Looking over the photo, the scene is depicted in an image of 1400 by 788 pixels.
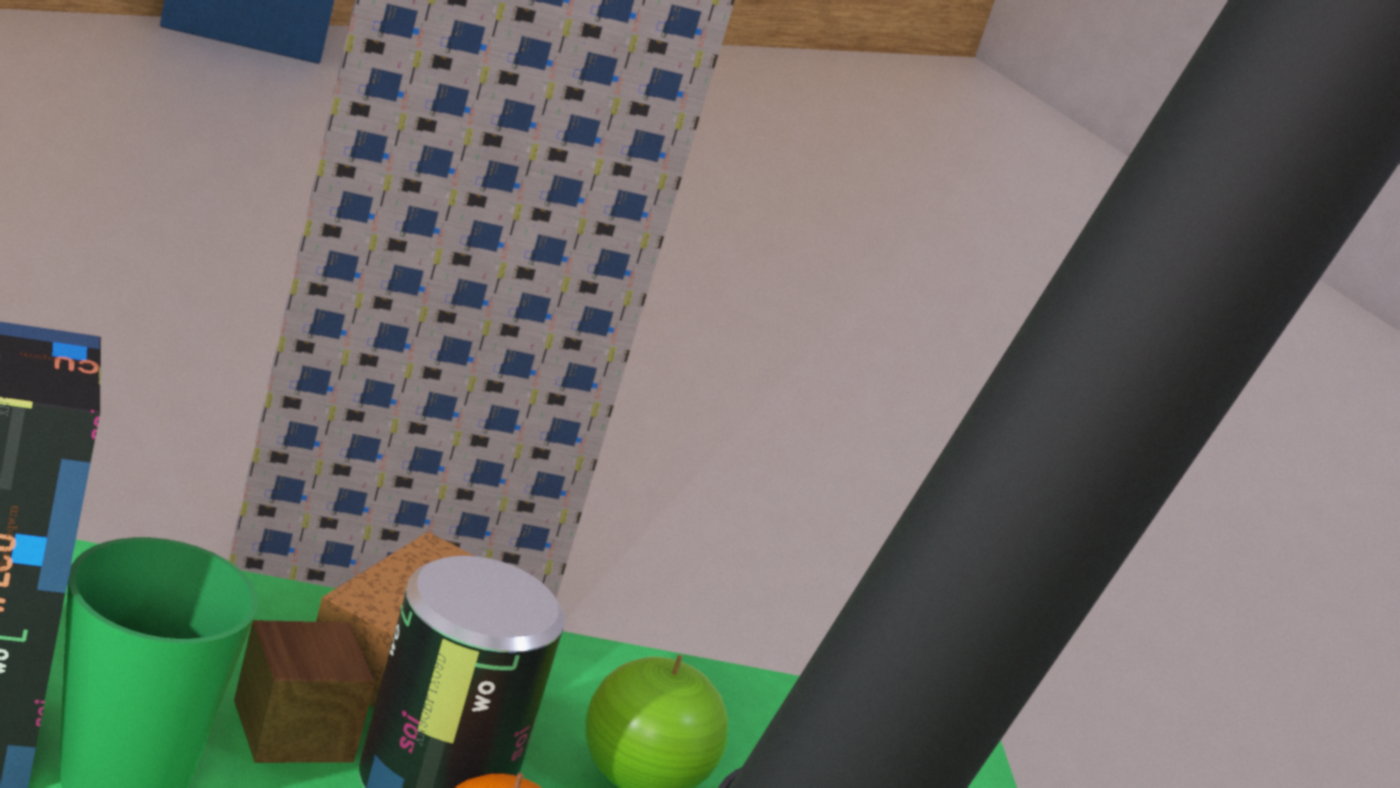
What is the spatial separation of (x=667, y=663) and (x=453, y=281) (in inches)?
56.87

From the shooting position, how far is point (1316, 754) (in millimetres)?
3074

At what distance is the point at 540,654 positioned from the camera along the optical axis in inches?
42.38

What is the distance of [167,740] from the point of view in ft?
3.393

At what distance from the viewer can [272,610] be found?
1.232 meters

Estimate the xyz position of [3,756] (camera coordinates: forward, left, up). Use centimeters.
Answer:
(103.9, 30.2, -15.7)

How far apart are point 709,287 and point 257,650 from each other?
2.777m

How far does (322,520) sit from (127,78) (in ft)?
5.038

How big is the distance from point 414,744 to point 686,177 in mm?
3254

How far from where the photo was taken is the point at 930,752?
0.733 metres

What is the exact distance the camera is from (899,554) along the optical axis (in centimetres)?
72.7

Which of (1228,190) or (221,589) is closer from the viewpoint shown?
(1228,190)

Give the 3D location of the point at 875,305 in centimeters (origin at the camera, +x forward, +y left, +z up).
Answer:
(400.5, -29.3, 14.8)

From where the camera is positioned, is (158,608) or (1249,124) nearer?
(1249,124)

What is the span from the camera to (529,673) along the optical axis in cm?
107.7

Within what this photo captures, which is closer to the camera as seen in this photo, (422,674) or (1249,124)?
(1249,124)

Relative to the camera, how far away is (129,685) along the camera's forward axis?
1.012 meters

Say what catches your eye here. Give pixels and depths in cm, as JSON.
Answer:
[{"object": "cube", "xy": [303, 692], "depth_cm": 110.4}]
